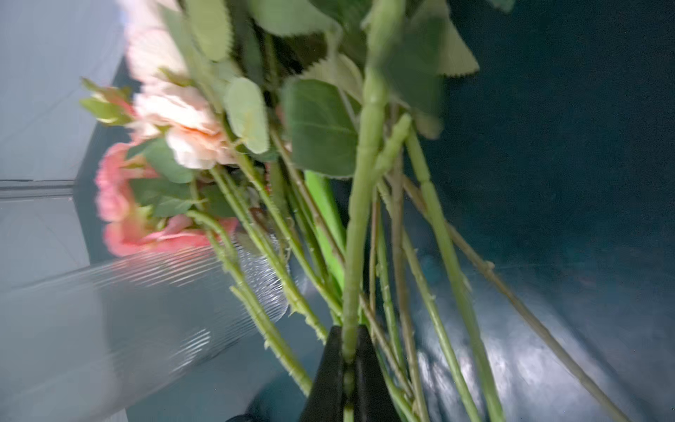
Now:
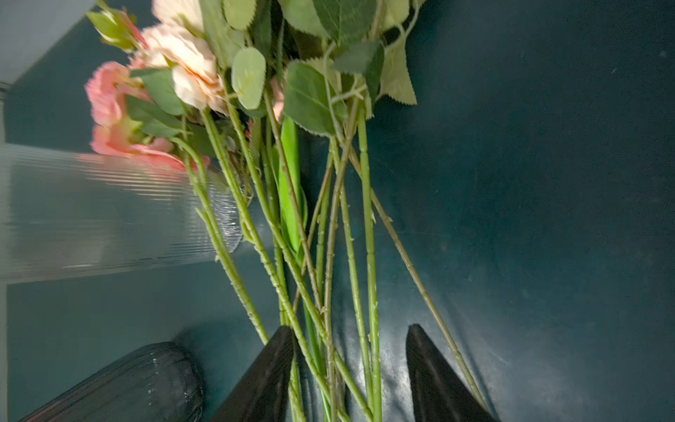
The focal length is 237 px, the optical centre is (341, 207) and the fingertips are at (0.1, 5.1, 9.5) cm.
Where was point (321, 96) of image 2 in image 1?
[341, 118]
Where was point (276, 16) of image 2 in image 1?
[255, 26]
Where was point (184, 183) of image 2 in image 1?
[211, 262]
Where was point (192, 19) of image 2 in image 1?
[175, 68]
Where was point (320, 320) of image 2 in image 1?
[410, 404]
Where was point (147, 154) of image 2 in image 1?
[165, 240]
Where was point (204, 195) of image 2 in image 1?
[236, 269]
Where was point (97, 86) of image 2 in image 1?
[105, 176]
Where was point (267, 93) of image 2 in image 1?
[274, 129]
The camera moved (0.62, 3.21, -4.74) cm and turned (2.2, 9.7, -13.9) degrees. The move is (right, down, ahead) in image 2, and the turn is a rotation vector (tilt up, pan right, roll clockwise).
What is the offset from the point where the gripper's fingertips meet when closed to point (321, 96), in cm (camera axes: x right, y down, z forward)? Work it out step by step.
Same point in image 1: (341, 118)
Lens distortion: small, but non-square pixels can throw off triangulation
Depth by eye ≈ 14.2 cm
Right of the camera ≈ -1.2 cm
Down from the camera ≈ -6.2 cm
Offset = (right, down, depth) - fingertips = (-1.2, -6.2, 14.2) - (0.1, 5.1, 9.5) = (-1.3, -11.3, 4.7) cm
Between the fingers? no
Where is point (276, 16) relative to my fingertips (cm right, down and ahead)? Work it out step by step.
Same point in image 1: (255, 26)
Lens distortion: small, but non-square pixels can throw off triangulation
Depth by eye ≈ 17.3 cm
Right of the camera ≈ -4.8 cm
Down from the camera ≈ -13.1 cm
Offset = (right, down, depth) - fingertips = (-4.8, -13.1, 17.3) - (0.1, 5.1, 9.5) = (-4.9, -18.2, 7.8) cm
Between the fingers? no
